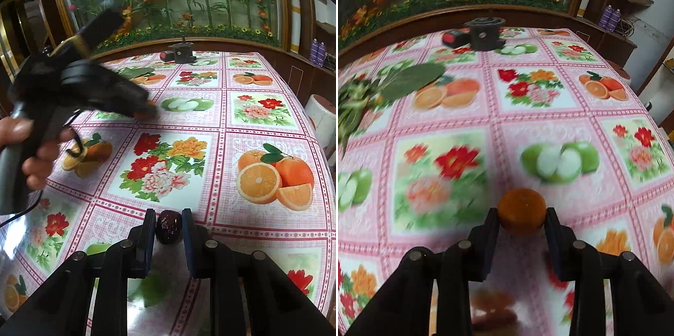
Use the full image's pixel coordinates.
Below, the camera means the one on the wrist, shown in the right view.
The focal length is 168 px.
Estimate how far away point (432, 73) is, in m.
0.195
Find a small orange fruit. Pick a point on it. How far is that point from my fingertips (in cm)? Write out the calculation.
Where the fingertips would meet: at (520, 212), depth: about 13.1 cm
Small orange fruit: at (522, 211), depth: about 10.5 cm
Forward = object depth - fingertip depth = 10.5 - 13.1 = -2.6 cm
Right of the fingertips: about 0.1 cm
Down from the fingertips: about -0.8 cm
Total distance = sqrt(forward^2 + right^2 + down^2) = sqrt((-2.6)^2 + 0.1^2 + (-0.8)^2) = 2.7 cm
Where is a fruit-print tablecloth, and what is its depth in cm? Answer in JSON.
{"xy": [578, 112], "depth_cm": 19.8}
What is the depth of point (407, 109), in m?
0.162
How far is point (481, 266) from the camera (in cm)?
6.7
